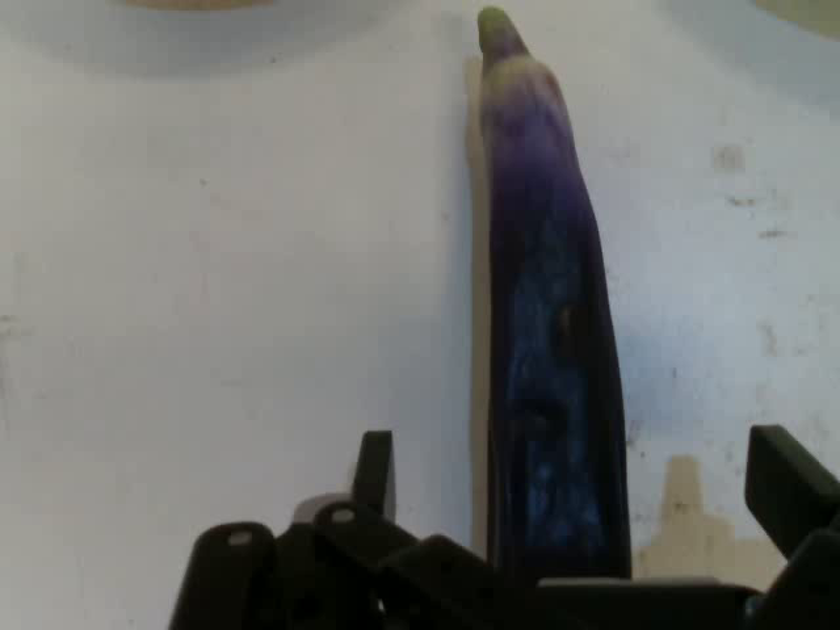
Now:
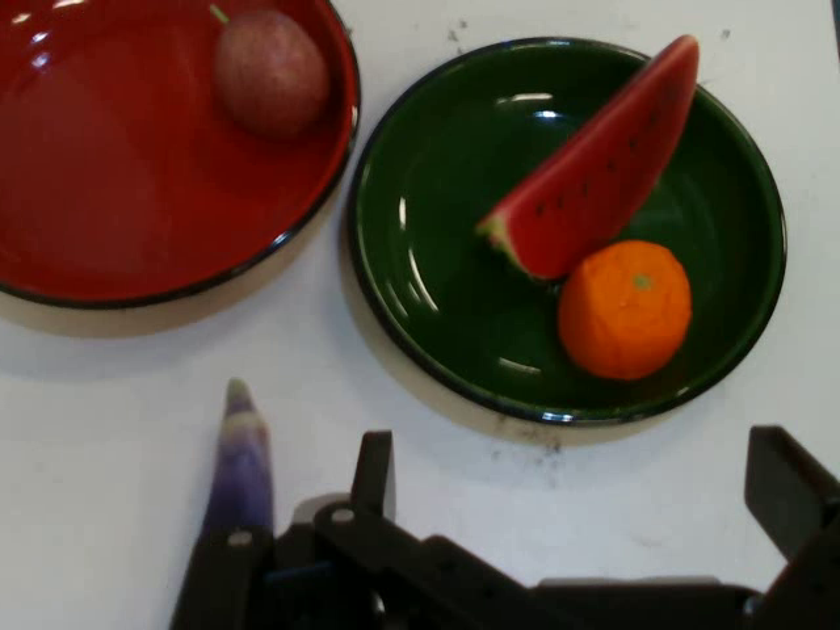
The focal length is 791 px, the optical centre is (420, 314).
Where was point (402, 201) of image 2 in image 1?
out of view
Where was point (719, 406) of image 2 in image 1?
out of view
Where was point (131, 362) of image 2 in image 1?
[315, 31]
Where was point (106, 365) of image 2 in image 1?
[281, 40]
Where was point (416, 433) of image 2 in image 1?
[775, 64]
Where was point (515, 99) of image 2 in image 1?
out of view
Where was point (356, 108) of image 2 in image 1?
out of view
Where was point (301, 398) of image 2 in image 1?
[579, 41]
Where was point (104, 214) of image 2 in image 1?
out of view
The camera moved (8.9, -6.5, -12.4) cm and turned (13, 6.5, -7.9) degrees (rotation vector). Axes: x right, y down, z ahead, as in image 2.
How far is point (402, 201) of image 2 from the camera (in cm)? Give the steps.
In image 1: out of view, so can't triangulate
Depth ≈ 43.8 cm
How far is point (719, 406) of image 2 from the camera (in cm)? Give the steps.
In image 1: out of view, so can't triangulate
Depth ≈ 40.6 cm
